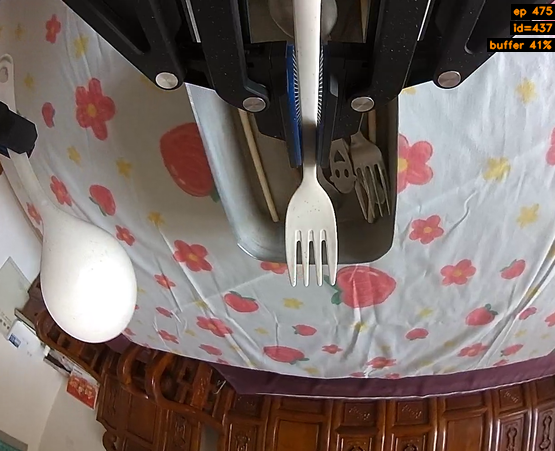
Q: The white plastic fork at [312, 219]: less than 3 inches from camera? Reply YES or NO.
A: NO.
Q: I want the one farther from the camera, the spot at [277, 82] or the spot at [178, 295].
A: The spot at [178, 295].
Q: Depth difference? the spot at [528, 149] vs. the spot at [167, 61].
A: 3.8 inches.
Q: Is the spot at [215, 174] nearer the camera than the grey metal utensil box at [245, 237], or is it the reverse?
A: The spot at [215, 174].
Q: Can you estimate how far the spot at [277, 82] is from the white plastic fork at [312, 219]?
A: 2.9 inches.
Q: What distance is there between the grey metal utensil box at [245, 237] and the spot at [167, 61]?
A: 7.0 inches.
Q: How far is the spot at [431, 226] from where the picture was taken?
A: 9.3 inches.
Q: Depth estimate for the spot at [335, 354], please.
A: 17.2 inches.
